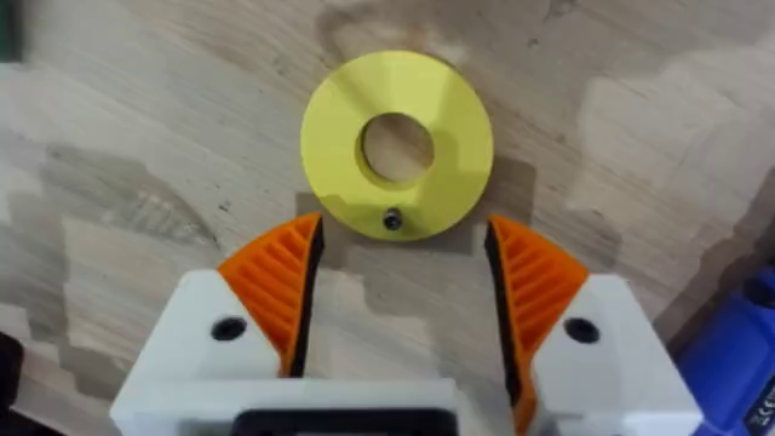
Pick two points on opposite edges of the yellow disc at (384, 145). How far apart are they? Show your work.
True size ≈ 8.8 cm
Edges: (302, 145), (492, 145)
Apparent size = 492 - 302 = 190 px
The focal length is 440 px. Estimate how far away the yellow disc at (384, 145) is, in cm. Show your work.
Depth = focal length · true size / apparent size = 440 · 8.8 / 190 = 20.4 cm
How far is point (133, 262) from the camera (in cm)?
26.5
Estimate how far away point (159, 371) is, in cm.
13.0
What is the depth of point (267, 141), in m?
0.228
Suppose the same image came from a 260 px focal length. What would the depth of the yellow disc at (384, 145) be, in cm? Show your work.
Depth = focal length · true size / apparent size = 260 · 8.8 / 190 = 12.0 cm
